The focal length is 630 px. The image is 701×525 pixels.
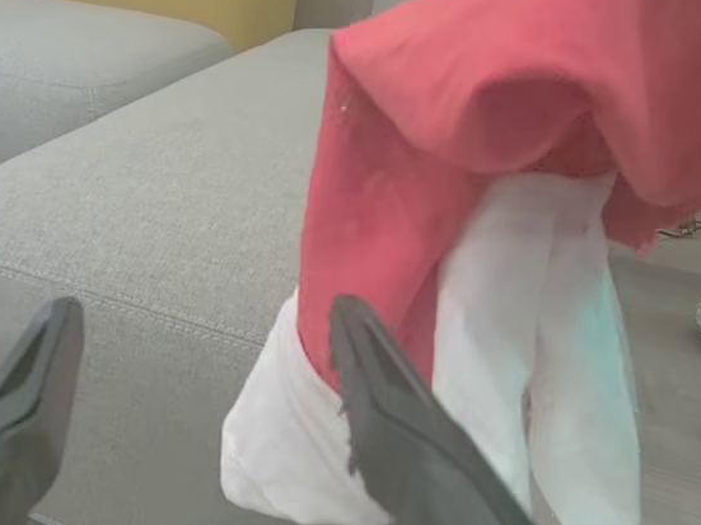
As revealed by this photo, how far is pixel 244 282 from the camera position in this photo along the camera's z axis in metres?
0.419

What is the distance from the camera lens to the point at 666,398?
3.428 feet

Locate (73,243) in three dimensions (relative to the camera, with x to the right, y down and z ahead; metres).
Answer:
(-0.208, -0.014, 0.441)

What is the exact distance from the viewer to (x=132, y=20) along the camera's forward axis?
1.166 meters

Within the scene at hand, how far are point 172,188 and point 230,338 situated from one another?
168mm

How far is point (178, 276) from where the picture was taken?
16.58 inches

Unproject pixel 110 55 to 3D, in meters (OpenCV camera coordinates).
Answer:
(-0.379, -0.330, 0.927)

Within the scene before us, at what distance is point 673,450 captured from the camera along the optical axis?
3.091ft

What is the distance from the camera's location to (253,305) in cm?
40.8

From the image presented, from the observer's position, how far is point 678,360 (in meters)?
1.143

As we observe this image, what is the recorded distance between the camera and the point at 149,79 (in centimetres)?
91.7

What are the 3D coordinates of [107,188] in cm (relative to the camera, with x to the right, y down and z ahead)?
(-20.2, -6.2, 49.3)

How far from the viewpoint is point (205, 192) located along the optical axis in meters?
0.507

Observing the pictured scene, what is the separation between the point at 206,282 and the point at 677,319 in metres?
1.091

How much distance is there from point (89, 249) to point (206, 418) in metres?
0.151

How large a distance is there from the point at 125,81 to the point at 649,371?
93.4 cm
